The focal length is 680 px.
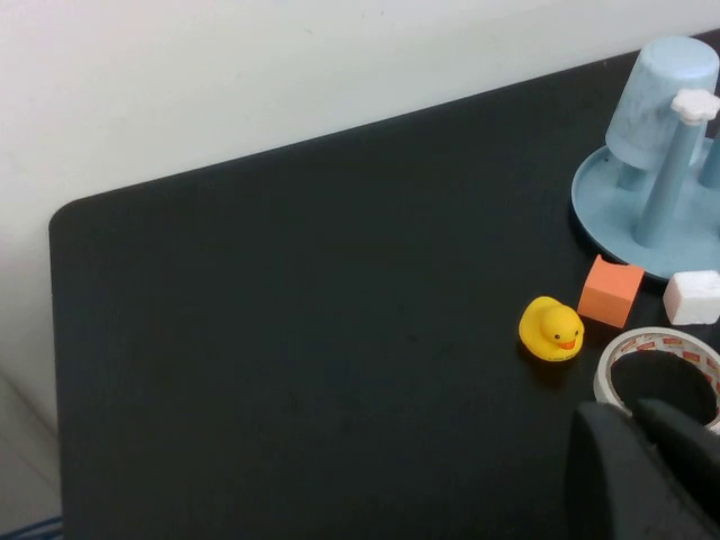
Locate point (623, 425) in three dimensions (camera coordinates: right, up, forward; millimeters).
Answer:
(38, -22, 101)

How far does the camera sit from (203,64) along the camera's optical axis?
23.57 inches

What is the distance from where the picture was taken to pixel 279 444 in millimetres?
473

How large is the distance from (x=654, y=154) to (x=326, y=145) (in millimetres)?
303

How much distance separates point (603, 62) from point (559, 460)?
0.483 m

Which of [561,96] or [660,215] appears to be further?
[561,96]

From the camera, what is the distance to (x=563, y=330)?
0.488 m

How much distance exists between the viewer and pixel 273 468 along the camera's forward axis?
46.2 cm

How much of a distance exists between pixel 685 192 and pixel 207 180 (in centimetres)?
43.7

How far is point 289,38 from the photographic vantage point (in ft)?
2.001

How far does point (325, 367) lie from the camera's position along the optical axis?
0.512 metres

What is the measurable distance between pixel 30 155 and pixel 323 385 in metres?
0.336

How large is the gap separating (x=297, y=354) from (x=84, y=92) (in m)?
0.289

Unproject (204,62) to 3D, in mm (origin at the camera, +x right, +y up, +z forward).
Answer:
(-138, 186, 597)

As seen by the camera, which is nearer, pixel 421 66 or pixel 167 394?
pixel 167 394

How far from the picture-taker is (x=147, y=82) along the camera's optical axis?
23.34 inches

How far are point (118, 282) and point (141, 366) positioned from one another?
3.61 inches

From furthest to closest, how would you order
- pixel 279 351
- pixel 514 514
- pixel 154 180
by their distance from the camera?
1. pixel 154 180
2. pixel 279 351
3. pixel 514 514

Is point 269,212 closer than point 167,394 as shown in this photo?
No

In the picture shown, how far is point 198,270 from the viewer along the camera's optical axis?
582 millimetres

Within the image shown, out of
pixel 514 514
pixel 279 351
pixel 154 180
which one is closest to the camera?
pixel 514 514

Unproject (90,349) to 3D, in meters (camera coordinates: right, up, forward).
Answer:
(-0.211, -0.056, 0.534)

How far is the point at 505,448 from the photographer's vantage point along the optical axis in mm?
464
